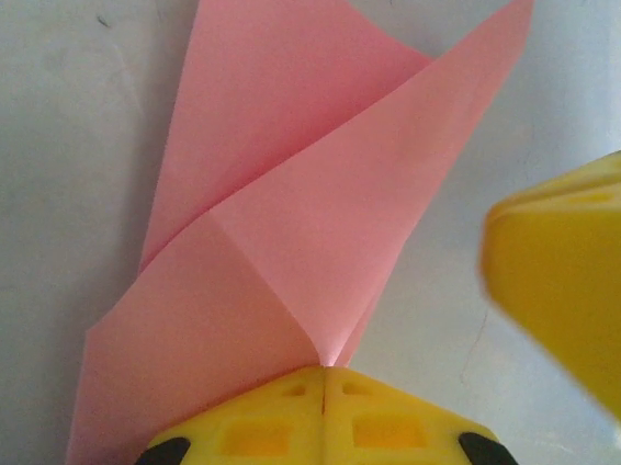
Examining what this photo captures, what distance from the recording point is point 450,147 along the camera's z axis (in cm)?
11.3

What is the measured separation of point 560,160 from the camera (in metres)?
0.154

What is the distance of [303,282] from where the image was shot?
0.087 m

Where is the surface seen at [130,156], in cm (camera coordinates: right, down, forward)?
(-2.8, -1.2, 6.6)

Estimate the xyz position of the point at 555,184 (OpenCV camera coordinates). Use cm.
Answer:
(4.4, -0.8, 7.5)

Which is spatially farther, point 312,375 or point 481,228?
point 481,228

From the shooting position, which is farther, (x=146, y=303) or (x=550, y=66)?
(x=550, y=66)

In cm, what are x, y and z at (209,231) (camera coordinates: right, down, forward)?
(-1.7, 0.0, 7.3)

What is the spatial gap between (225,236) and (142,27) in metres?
0.035

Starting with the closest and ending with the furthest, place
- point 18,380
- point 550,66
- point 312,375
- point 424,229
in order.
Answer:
point 18,380
point 312,375
point 424,229
point 550,66

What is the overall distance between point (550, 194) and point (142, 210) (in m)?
0.067

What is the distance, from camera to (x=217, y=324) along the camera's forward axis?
0.249ft

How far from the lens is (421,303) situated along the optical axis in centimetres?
11.3

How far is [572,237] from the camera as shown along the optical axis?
5.7cm

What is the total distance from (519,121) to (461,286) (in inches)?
2.23

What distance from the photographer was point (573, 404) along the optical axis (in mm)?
186

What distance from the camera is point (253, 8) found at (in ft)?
0.246

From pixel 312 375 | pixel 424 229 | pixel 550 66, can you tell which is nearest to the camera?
pixel 312 375

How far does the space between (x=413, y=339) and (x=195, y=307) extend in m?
0.063

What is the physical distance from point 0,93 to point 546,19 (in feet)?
0.502

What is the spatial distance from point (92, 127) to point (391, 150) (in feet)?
0.203

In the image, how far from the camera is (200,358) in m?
0.074
